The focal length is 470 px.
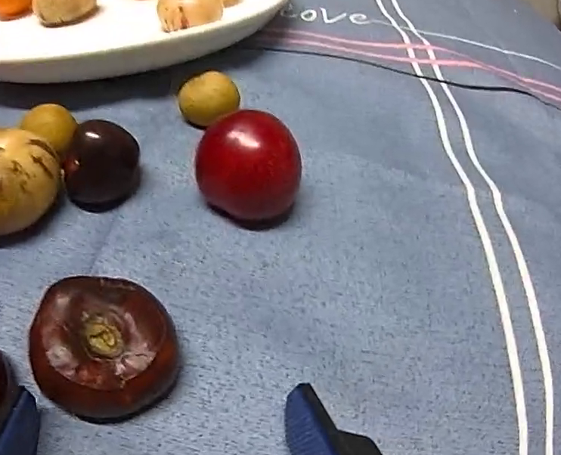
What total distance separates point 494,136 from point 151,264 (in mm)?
191

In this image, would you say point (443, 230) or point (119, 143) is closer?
point (119, 143)

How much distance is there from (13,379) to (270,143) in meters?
0.111

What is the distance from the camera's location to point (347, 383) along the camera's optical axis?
0.432 ft

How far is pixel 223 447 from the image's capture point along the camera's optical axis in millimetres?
114

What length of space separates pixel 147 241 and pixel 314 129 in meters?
0.097

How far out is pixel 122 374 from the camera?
0.109 m

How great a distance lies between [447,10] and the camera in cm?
35.1

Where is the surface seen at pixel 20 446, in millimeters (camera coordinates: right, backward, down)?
(-59, -87, 51)

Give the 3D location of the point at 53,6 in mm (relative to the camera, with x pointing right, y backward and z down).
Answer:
(-138, -254, -150)

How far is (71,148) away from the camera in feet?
0.513

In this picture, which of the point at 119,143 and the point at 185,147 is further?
the point at 185,147

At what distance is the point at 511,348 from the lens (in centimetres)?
14.5

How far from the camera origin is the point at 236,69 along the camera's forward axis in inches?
9.54

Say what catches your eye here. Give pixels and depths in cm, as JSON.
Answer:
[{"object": "brown chestnut-like fruit", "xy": [103, 345], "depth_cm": 11.1}]

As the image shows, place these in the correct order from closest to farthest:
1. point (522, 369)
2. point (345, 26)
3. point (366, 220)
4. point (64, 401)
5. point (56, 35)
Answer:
point (64, 401) → point (522, 369) → point (366, 220) → point (56, 35) → point (345, 26)

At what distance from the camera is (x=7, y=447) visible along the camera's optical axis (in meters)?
0.078

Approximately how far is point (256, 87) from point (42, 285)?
14.7cm
